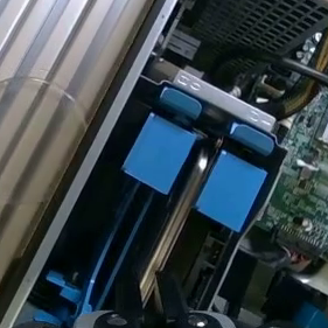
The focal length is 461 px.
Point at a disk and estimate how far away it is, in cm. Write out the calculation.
Pixel: (152, 156)
Edge pixels: (143, 182), (175, 125)
Apparent size = sqrt((175 - 143)^2 + (182 - 125)^2) = 65 px
Actual size: about 2.6 cm
Distance = focal length * actual size / apparent size = 461 * 2.6 / 65 = 18.4 cm
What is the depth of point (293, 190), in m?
0.320
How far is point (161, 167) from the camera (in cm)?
18.1
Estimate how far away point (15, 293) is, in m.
0.159
